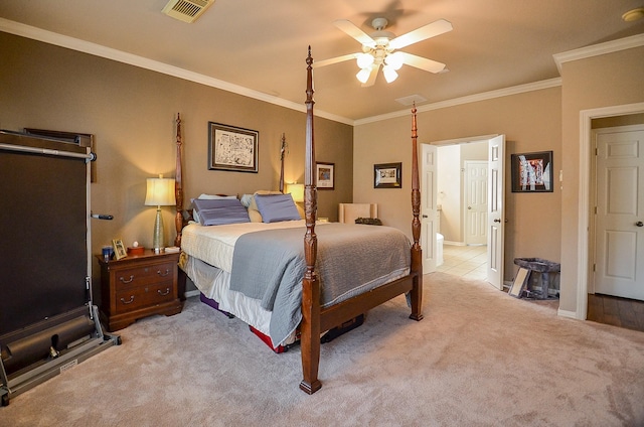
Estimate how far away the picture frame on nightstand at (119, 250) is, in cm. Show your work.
Edges: (116, 238), (120, 259)
Actual size: about 20.3 cm
Apparent size = sqrt((120 - 116)^2 + (259 - 238)^2) = 21 px
Focal length: about 310 px
Depth = focal length * actual size / apparent size = 310 * 20.3 / 21 = 299.7 cm
